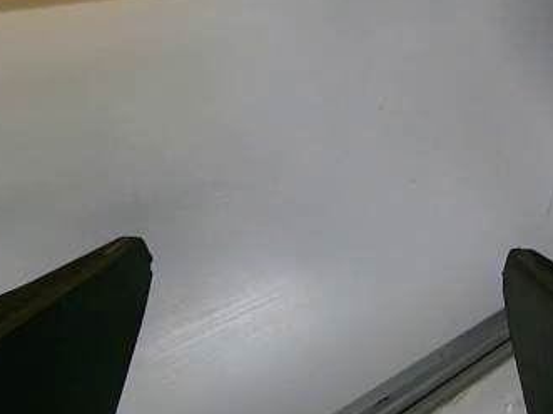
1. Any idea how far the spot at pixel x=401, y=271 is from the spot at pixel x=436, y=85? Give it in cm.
They're about 14.2cm apart.
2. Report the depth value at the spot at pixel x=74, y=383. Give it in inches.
The depth is 4.7in.
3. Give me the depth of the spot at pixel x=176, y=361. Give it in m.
Approximately 0.383m.
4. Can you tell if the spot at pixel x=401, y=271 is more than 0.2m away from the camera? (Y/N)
Y
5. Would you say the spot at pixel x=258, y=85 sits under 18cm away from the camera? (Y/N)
N
